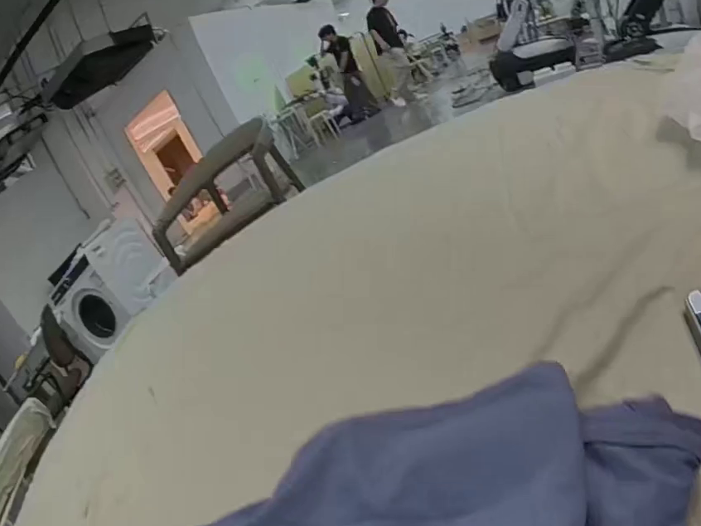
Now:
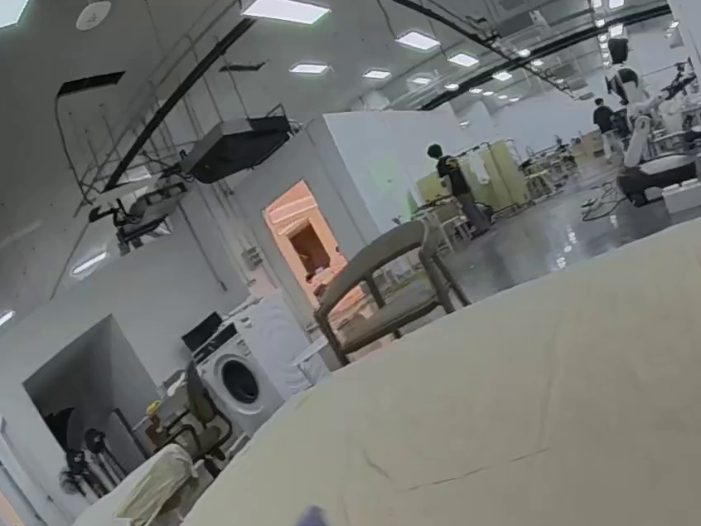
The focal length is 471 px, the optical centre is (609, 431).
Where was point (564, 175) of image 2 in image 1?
[444, 63]
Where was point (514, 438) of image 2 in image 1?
[254, 345]
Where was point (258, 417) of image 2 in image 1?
[108, 350]
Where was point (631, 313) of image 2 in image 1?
[409, 191]
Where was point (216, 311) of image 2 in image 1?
[78, 244]
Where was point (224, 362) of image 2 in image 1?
[80, 298]
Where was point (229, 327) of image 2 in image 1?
[82, 259]
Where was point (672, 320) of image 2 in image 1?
[442, 195]
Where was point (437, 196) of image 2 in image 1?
[306, 91]
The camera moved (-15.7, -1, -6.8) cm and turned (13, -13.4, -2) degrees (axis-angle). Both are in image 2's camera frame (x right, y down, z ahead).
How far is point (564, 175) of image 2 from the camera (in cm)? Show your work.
Same point in image 1: (444, 63)
Lens distortion: too large to triangulate
Depth by eye ≈ 659.3 cm
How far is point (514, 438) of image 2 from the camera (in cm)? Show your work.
Same point in image 1: (254, 345)
Lens distortion: too large to triangulate
Depth by eye ≈ 56.4 cm
